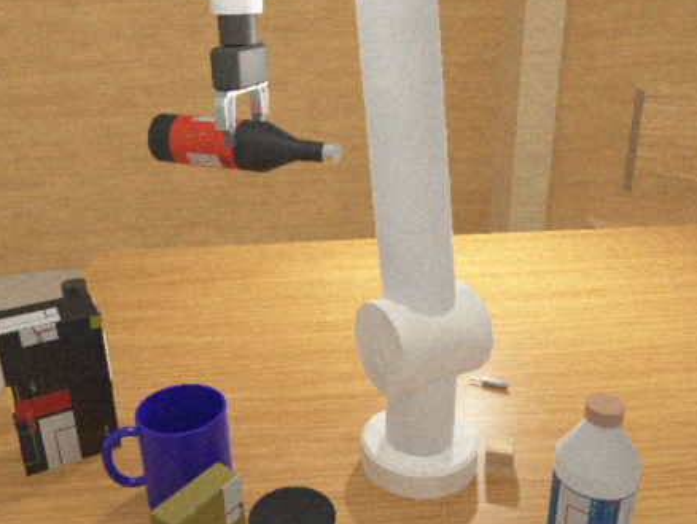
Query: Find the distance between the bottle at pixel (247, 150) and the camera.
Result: around 0.988m
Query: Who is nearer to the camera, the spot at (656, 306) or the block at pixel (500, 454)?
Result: the block at pixel (500, 454)
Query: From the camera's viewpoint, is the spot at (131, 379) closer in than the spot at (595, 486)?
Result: no
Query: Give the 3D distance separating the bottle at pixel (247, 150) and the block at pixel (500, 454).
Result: around 0.542m
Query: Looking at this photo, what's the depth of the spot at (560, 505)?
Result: around 0.580m
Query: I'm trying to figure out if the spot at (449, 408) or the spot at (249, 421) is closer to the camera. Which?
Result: the spot at (449, 408)
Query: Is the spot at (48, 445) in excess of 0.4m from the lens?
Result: yes
